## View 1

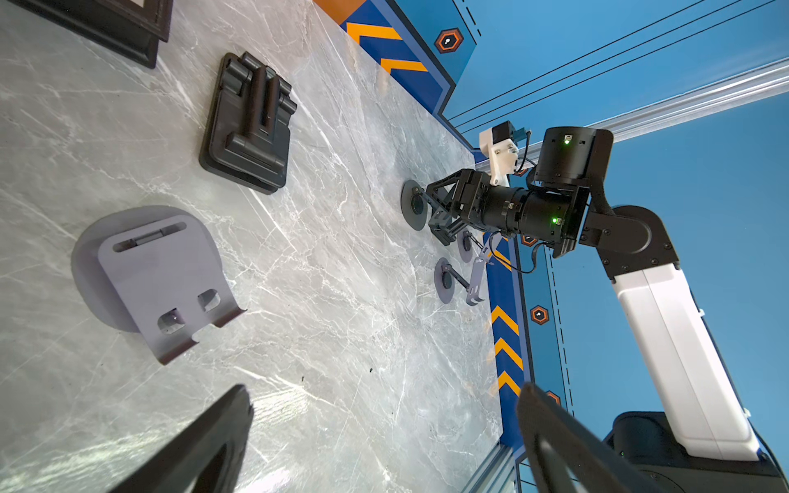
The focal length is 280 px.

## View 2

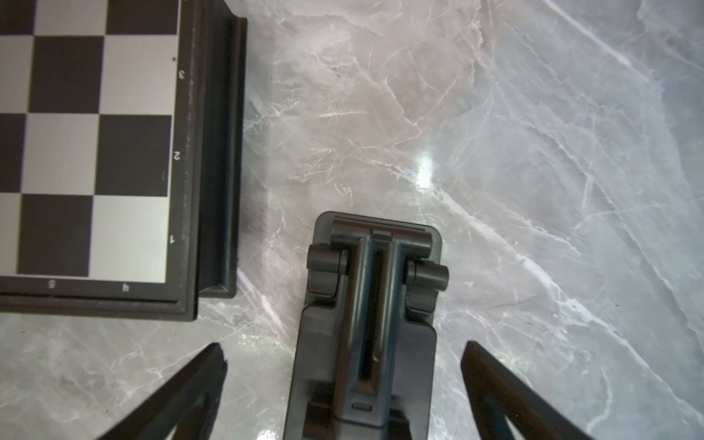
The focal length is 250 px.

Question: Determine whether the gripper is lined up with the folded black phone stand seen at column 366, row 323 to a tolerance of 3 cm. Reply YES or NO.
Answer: YES

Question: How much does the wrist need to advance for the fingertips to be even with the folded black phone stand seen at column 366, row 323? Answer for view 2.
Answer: Ignoring sideways offset, the folded black phone stand seen at column 366, row 323 is ahead of the fingertips along the gripper's axis by 1.9 cm.

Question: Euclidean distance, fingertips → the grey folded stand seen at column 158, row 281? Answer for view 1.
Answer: Straight-line range from the fingertips to the grey folded stand seen at column 158, row 281: 18.1 cm.

